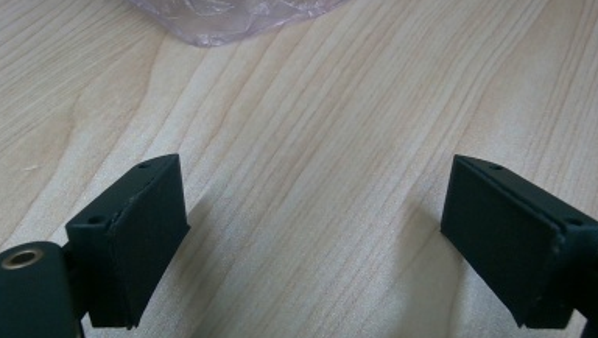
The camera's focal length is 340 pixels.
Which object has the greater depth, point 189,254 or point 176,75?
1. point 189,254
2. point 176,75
2

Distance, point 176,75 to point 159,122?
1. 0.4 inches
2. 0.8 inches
2

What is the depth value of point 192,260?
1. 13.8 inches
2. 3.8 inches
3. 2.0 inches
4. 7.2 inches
2

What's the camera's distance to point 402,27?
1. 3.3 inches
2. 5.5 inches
2

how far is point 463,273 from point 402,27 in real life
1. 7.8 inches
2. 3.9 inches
2

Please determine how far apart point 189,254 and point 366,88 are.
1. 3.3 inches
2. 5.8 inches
1

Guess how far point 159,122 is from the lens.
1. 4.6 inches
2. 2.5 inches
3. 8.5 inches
1

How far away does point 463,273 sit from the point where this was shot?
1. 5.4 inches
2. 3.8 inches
2

